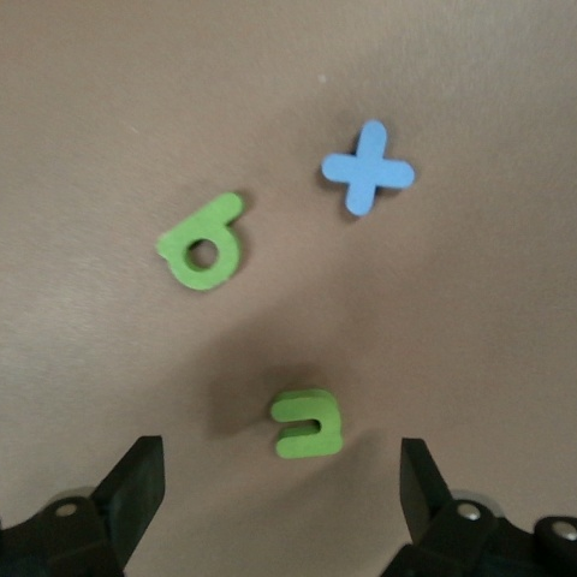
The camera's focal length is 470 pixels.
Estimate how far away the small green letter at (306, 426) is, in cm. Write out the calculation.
Physical size: about 2.5 cm
Edge pixels: (302, 389), (310, 457)
Size in pixels = sqrt((310 - 302)^2 + (457 - 389)^2) = 68 px
Distance = focal length * physical size / size in pixels = 470 * 2.5 / 68 = 17.3 cm
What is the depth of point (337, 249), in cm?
16.2
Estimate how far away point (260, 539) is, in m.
0.182
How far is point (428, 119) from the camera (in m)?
0.155
